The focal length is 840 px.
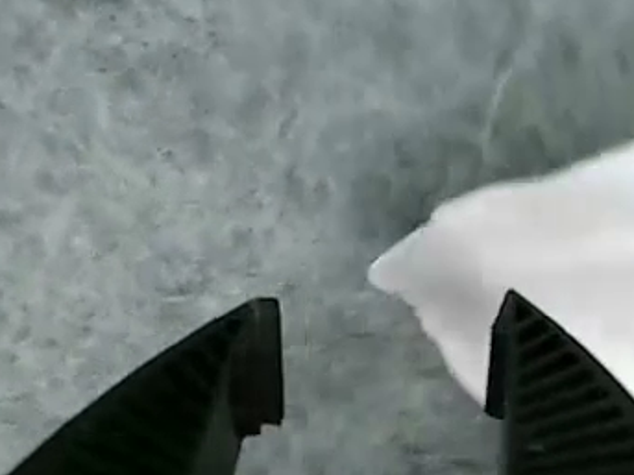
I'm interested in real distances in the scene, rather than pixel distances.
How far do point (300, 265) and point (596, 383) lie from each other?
0.061 m

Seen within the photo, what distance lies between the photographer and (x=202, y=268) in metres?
0.153

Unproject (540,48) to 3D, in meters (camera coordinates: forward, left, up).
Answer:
(0.135, -0.036, 0.031)

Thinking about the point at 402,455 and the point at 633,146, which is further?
the point at 402,455

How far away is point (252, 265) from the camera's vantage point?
15.3 cm

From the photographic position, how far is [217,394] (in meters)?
0.110

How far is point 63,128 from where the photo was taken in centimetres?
14.1

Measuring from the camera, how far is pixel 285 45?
13.4 centimetres

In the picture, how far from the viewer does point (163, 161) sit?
144 millimetres

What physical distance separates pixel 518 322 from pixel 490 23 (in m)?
0.048

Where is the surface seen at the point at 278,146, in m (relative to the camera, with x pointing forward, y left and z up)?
(0.142, 0.007, 0.015)

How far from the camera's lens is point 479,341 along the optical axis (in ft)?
0.523

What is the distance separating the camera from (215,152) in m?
0.143

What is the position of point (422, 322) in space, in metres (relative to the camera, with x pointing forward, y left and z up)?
(0.159, -0.020, -0.016)

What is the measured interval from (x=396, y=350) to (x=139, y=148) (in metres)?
0.061

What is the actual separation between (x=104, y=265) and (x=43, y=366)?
2.6 centimetres

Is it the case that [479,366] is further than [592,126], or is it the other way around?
[479,366]

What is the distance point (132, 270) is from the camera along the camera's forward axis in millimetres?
153

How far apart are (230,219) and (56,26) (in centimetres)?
4.3

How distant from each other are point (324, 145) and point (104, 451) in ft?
0.213

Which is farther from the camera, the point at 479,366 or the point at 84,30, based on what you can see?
the point at 479,366
